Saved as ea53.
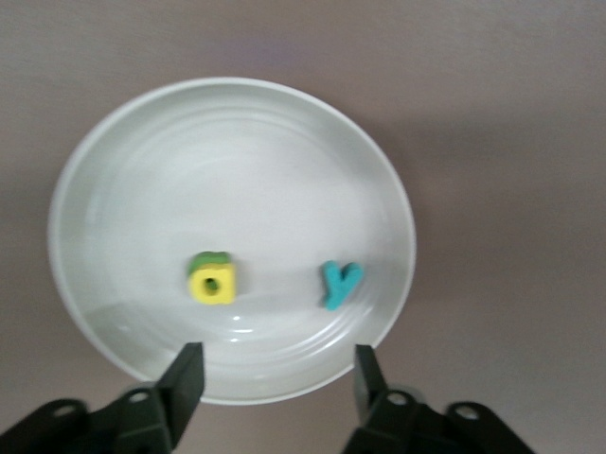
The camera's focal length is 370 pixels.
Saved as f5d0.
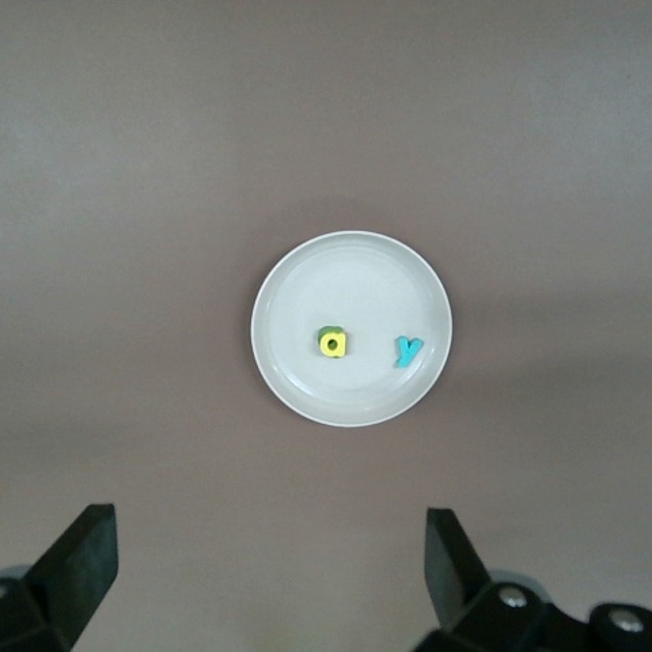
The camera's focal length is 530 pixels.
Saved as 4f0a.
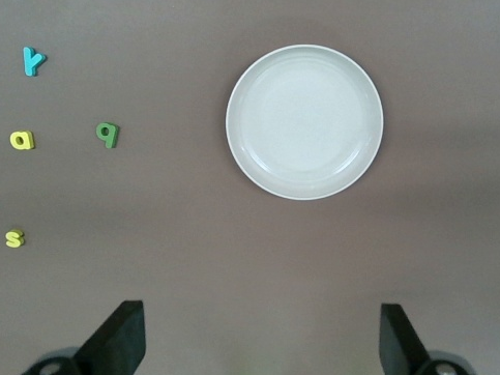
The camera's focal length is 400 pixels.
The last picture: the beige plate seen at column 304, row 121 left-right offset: right: 0.03 m
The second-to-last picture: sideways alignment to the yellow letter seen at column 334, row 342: right: 0.04 m
